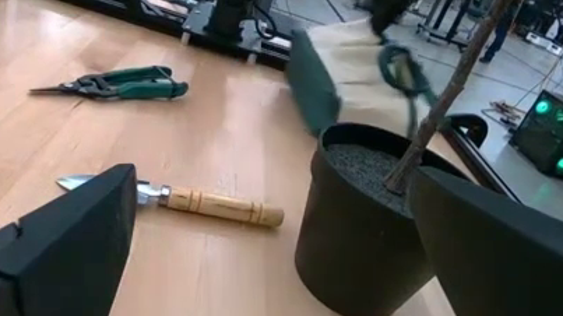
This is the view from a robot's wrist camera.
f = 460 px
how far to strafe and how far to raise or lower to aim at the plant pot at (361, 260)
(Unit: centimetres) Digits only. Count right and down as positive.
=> (+6.5, +12.7)
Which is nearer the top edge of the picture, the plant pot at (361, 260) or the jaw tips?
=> the jaw tips
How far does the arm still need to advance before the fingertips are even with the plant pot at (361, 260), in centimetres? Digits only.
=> 13.0
